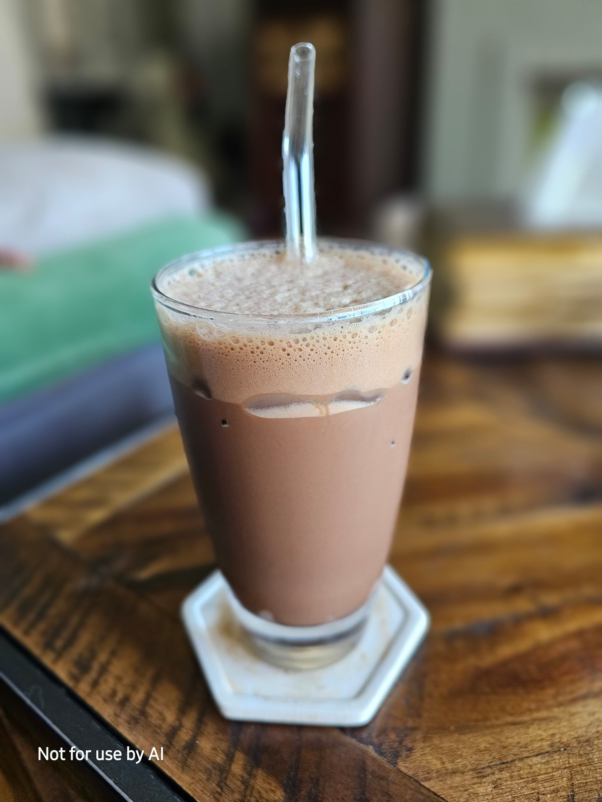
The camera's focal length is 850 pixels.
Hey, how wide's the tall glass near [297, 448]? Approximately 7.6 cm
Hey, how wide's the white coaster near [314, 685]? Approximately 8.0 cm
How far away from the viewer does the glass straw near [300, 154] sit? Approximately 28.2 cm
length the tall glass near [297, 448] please Approximately 14.4 cm
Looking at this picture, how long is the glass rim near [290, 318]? Approximately 8.9 cm
